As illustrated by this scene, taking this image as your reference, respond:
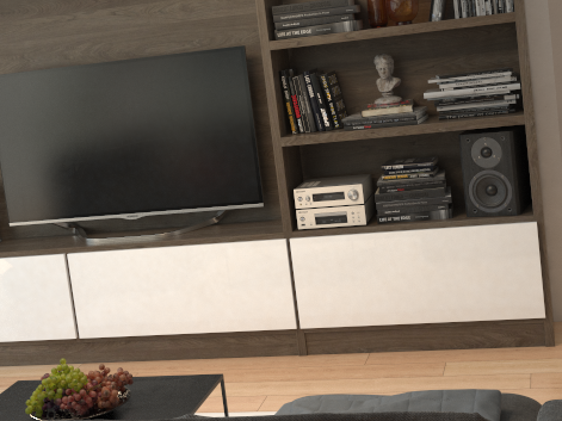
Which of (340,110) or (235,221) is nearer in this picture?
(340,110)

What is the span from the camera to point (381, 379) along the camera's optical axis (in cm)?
406

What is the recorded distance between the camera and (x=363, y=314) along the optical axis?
434cm

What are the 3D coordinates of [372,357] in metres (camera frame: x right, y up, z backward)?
(0.37, -0.59, -4.33)

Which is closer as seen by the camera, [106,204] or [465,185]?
[465,185]

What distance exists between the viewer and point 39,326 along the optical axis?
15.4ft

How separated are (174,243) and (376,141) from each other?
964 mm

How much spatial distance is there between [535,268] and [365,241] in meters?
0.67

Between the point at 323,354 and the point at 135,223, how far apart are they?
3.56 feet

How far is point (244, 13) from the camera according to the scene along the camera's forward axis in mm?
4543

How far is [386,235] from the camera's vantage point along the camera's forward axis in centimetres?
425

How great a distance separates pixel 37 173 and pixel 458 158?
1.88 meters

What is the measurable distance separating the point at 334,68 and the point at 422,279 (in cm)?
97

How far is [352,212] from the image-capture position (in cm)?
430

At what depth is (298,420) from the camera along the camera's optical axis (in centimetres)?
107

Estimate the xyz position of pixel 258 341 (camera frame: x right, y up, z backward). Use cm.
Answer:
(-10, -55, -450)

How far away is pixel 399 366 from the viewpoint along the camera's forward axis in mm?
4185

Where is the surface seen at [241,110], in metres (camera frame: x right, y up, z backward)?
(-0.17, 0.43, -4.49)

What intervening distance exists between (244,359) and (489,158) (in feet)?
4.36

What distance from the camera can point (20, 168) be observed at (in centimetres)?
479

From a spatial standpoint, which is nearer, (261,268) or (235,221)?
(261,268)
